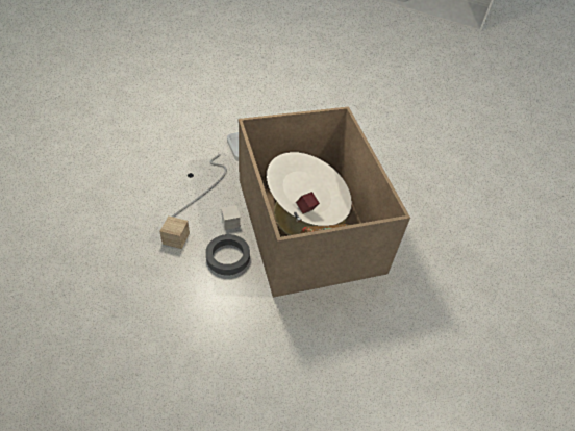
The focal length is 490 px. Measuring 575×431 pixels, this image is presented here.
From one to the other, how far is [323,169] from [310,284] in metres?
0.335

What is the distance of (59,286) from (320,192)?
666 millimetres

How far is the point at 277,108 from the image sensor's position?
1.632m

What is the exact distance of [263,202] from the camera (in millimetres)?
1083

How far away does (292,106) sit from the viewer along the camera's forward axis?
5.399 feet

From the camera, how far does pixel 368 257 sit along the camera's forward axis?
1136 millimetres

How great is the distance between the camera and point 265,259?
1.178 meters

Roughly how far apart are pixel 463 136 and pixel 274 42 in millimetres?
816

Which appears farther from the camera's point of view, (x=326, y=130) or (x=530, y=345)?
(x=326, y=130)

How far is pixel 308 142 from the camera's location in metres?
1.352

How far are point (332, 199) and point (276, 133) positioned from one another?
9.07 inches

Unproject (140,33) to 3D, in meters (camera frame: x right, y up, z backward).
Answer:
(-0.562, 0.694, -1.875)

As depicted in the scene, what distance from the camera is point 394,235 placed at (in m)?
1.094

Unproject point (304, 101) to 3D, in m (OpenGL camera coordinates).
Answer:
(0.059, 0.391, -1.670)

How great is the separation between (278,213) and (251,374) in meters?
0.428

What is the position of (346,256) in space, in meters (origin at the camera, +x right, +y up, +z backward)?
(0.134, -0.094, -1.106)

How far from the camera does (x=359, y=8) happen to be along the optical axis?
2141 mm

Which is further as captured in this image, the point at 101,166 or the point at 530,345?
the point at 101,166

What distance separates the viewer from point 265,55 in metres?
1.839

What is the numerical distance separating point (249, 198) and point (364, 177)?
30.1cm
